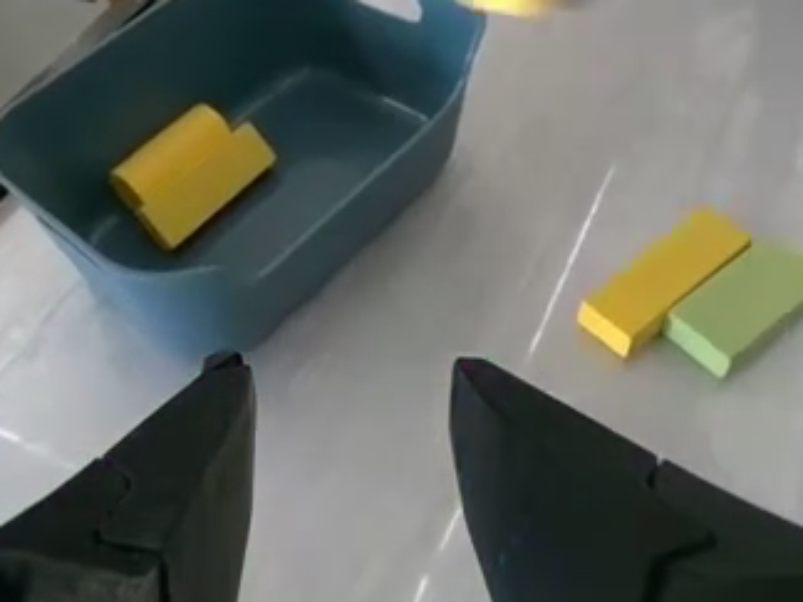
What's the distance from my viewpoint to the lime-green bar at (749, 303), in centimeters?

About 31.6 cm.

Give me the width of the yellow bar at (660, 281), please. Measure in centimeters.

About 2.5 cm.

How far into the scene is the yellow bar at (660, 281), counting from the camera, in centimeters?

About 32.8 cm.

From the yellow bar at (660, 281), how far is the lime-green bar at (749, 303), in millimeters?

About 33 mm.

